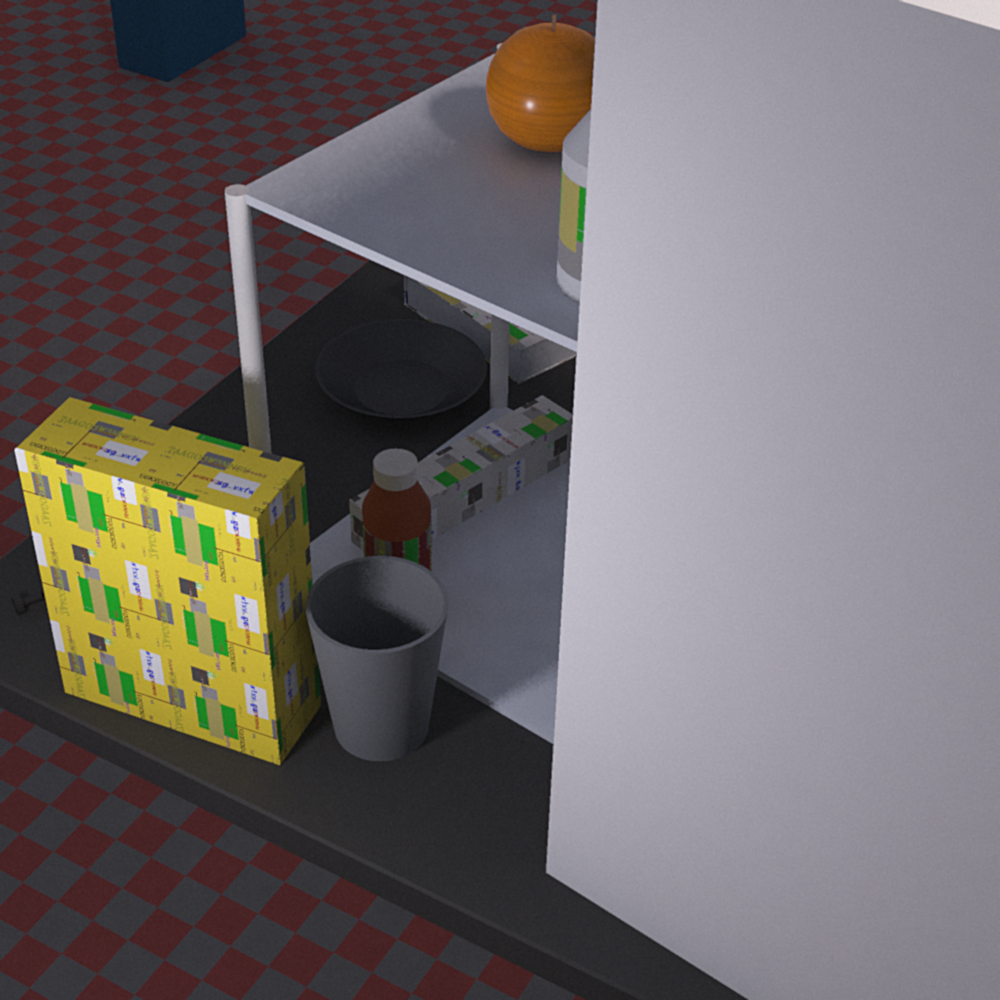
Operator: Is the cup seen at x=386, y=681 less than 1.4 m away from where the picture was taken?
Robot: yes
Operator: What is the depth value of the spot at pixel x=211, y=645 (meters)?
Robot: approximately 1.053 m
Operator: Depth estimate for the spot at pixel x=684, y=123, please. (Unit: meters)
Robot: approximately 0.685 m
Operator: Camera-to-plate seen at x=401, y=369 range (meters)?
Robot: approximately 1.446 m
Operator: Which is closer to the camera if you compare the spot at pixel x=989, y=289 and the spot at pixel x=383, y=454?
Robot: the spot at pixel x=989, y=289
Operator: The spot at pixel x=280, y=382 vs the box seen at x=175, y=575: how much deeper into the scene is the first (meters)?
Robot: approximately 0.409 m
